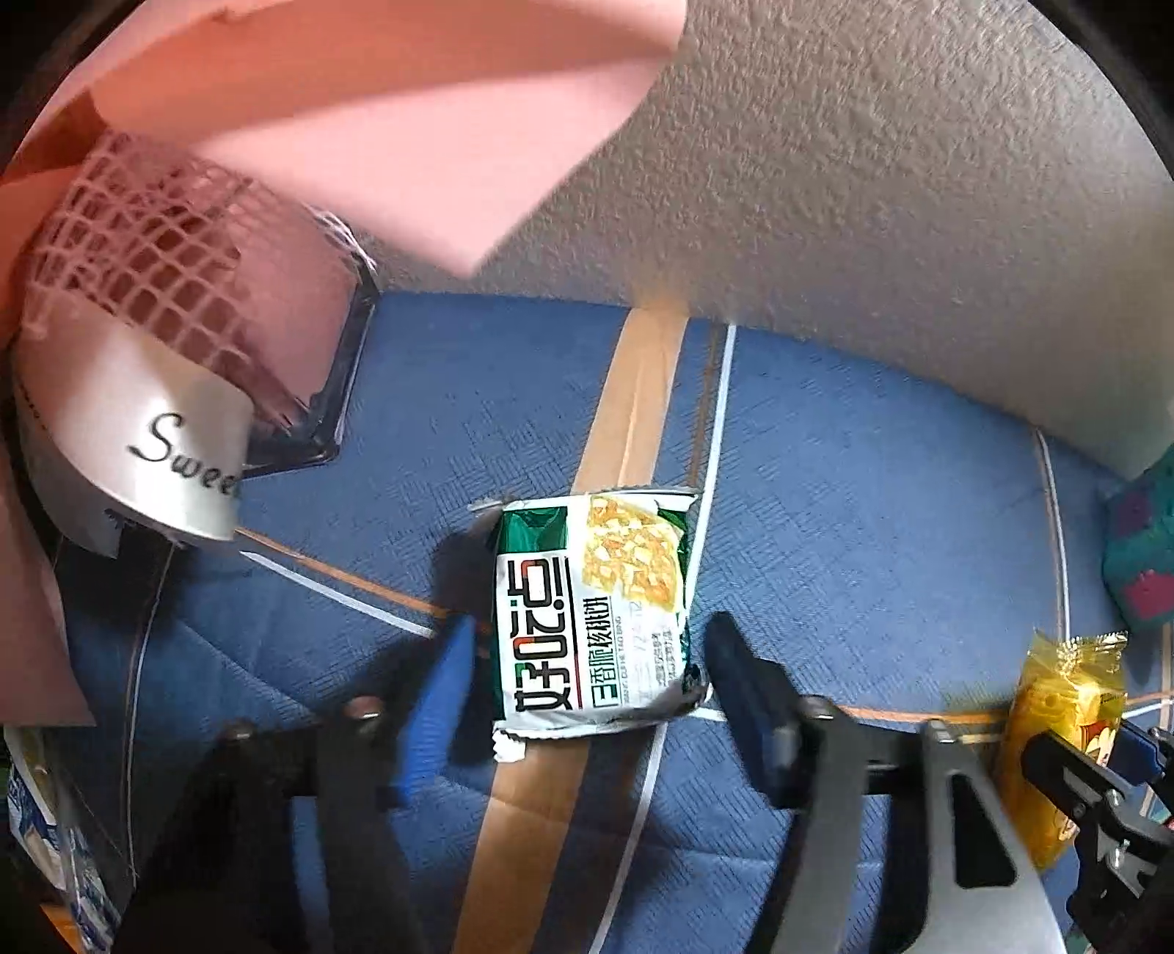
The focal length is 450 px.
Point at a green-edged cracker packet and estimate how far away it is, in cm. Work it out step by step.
Position in the image: (588, 591)
Endpoints: (495, 618), (686, 609)
Size in the image = sqrt((686 - 495)**2 + (618 - 609)**2) = 191 px
Real size ~ 4.3 cm
Depth = focal length * real size / size in the image = 450 * 4.3 / 191 = 10.1 cm
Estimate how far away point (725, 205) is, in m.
0.117
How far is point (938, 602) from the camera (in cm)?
11.4
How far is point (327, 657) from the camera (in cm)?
11.8
